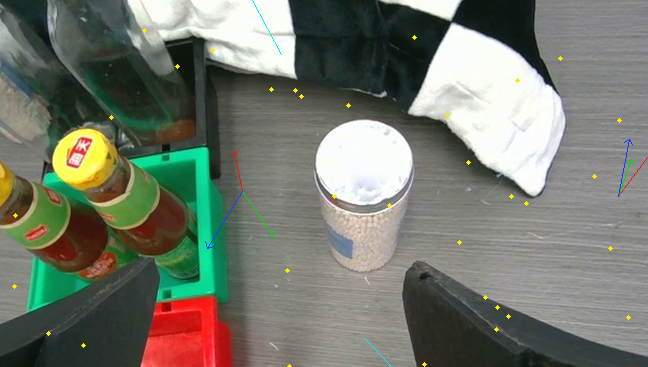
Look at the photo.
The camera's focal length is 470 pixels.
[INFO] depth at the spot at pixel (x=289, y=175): 44 cm.
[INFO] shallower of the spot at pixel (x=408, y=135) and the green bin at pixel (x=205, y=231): The green bin at pixel (x=205, y=231).
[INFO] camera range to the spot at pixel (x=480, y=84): 36 cm.
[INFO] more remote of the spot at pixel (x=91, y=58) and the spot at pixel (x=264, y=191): The spot at pixel (x=264, y=191).
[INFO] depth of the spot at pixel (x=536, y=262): 39 cm.
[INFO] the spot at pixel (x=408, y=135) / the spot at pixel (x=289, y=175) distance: 12 cm.
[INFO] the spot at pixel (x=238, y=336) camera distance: 38 cm.
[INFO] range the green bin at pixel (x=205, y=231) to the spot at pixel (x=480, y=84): 23 cm.
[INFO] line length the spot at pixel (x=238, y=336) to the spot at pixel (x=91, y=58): 24 cm.
